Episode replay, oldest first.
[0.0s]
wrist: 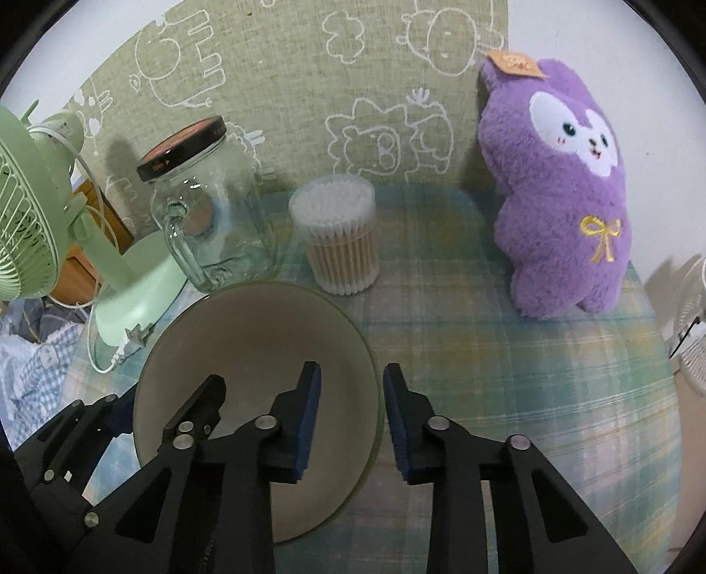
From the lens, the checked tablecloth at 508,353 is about 16.4 centimetres away.
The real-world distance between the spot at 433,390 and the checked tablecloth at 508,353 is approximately 6.0 centimetres.
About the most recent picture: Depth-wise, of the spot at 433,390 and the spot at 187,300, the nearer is the spot at 433,390.
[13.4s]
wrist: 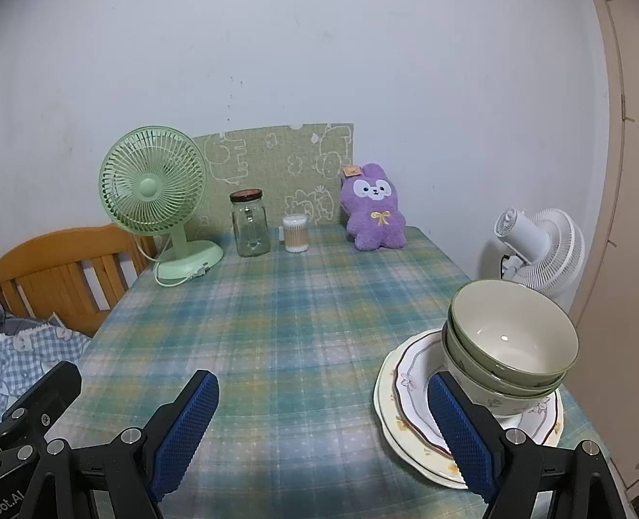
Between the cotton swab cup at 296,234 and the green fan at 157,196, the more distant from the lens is the cotton swab cup.
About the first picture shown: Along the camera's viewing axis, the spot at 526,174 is 14.1 centimetres out.
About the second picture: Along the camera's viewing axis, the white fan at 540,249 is 64.7 centimetres out.
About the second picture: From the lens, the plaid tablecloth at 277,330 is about 42.0 centimetres away.
